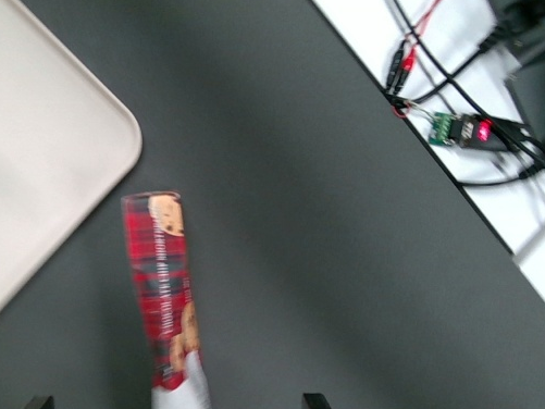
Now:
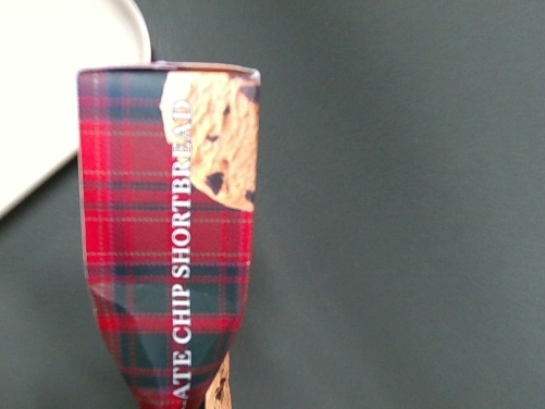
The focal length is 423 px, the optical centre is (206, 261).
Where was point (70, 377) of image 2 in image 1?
[130, 318]
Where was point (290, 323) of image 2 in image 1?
[241, 269]
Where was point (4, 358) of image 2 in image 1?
[94, 314]
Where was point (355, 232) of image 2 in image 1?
[265, 214]
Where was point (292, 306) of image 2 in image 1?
[240, 259]
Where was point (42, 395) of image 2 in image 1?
[117, 330]
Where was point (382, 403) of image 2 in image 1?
[299, 303]
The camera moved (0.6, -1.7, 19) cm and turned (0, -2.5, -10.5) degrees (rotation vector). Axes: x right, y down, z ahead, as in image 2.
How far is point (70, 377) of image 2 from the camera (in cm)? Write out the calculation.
Match in image 1: (130, 318)
Lens distortion: small
With the camera's turn undone = (130, 318) rotated by (0, 2.5, 10.5) degrees = (140, 305)
Parallax in y = 305 - 377 = -72 px
Pixels from centre = 305 - 261 = 44 px
Depth = (focal length * move down - pixels from centre * move ahead) / parallax = (423 * (-1.7) - 44 * 19) / (-72) = (-719.1 - 836) / (-72) = -1555.1 / (-72) = 21.6 cm
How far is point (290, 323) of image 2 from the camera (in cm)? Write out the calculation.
Match in image 1: (241, 269)
Lens distortion: small
With the camera's turn undone = (241, 269) rotated by (0, 2.5, 10.5) degrees = (258, 277)
Parallax in y = 277 - 323 = -46 px
Pixels from centre = 277 - 261 = 16 px
Depth = (focal length * move down - pixels from centre * move ahead) / parallax = (423 * (-1.7) - 16 * 19) / (-46) = (-719.1 - 304) / (-46) = -1023.1 / (-46) = 22.2 cm
